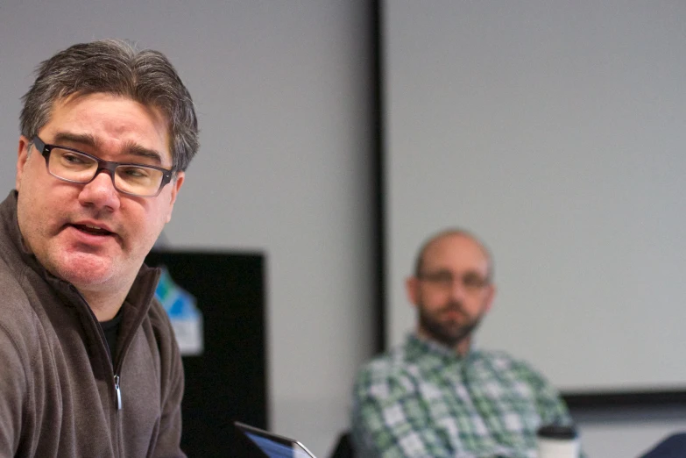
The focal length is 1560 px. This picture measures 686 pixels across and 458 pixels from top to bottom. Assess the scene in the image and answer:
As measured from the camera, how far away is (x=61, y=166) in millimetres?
2549

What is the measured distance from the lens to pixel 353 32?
7.19 m

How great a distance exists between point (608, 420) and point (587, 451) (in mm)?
192

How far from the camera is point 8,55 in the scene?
6.14m

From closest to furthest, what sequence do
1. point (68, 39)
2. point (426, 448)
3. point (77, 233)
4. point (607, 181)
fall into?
point (77, 233) → point (426, 448) → point (68, 39) → point (607, 181)

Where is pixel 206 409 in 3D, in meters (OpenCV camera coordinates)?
(-0.46, 0.61, 5.31)

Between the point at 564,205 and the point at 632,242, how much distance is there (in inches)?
16.8

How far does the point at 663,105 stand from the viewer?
776 cm

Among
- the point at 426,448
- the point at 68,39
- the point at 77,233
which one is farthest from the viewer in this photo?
the point at 68,39

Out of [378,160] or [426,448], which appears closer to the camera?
[426,448]

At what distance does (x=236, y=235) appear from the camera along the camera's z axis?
22.1 feet

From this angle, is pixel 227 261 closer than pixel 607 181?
Yes

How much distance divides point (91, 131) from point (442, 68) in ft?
15.6

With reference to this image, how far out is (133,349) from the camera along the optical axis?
2877mm

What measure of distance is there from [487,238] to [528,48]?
0.95 metres

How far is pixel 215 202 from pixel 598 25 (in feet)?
7.17

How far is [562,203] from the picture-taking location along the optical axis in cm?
737

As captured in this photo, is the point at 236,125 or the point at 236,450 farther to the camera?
the point at 236,125

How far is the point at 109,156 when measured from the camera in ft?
8.43

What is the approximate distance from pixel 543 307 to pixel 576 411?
0.54m

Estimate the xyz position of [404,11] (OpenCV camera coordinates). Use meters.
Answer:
(0.28, -0.98, 7.06)

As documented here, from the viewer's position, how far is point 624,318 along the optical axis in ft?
24.5

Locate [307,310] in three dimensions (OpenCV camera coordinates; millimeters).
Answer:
(-155, 357, 6898)
